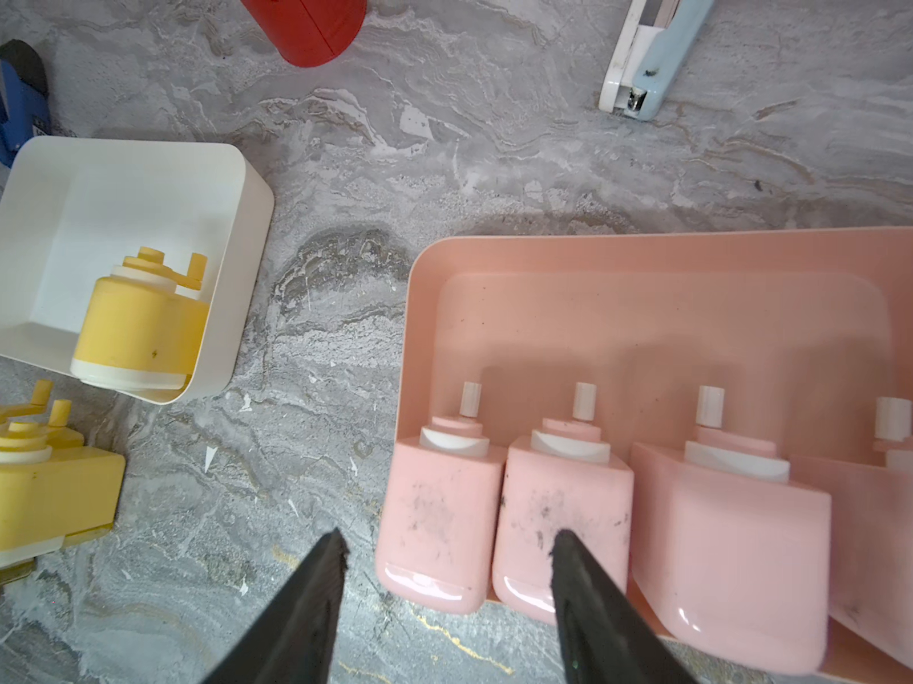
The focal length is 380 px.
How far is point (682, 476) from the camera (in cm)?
15.3
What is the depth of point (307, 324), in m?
0.296
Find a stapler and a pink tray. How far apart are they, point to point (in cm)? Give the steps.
Stapler: pixel (664, 24), depth ≈ 23.2 cm
Pink tray: pixel (820, 321), depth ≈ 21.2 cm
Offset in the image plane ≈ 18.5 cm
Depth offset = 23.2 - 21.2 = 2.0 cm
Distance = √(offset in the image plane² + depth offset²) = √(18.5² + 2.0²) = 18.6 cm
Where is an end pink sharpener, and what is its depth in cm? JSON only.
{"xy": [729, 528], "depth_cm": 14.2}
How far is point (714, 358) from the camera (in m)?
0.222
